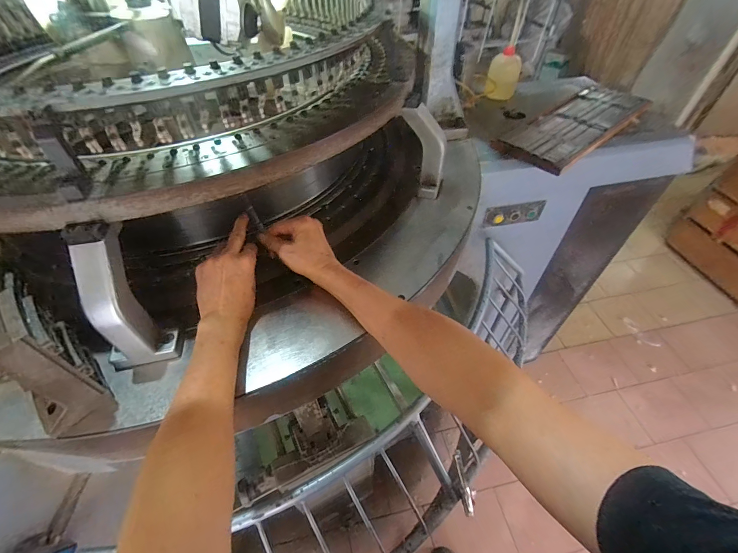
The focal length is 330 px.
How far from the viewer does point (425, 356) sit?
0.366m

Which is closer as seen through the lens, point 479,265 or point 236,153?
point 236,153

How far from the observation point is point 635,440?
150.3 cm

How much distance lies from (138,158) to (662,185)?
3.814ft

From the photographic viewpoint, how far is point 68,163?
0.323 metres

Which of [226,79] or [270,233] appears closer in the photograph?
[226,79]

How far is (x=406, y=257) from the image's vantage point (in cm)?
54.5

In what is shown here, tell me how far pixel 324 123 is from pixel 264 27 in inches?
8.77

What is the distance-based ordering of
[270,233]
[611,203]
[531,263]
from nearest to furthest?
[270,233]
[611,203]
[531,263]

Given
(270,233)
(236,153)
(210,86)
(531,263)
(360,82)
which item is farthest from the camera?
(531,263)

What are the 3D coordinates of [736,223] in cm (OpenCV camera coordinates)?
(199.3, -28.9, 179.6)

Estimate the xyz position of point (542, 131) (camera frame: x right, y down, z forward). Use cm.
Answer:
(41.9, -34.9, 79.8)

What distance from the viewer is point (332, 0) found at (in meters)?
0.775

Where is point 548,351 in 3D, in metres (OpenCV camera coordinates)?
(0.952, 0.397, 1.757)

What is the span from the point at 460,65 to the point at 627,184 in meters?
0.555

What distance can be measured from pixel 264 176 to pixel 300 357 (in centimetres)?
22.9

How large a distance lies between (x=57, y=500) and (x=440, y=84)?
0.993 metres

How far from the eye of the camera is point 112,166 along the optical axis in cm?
38.3

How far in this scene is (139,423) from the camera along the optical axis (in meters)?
0.372

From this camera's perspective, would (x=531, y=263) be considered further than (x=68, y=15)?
Yes

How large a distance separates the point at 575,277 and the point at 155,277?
4.067ft

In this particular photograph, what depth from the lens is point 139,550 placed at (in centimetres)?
21.8

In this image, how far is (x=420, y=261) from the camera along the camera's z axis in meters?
0.540
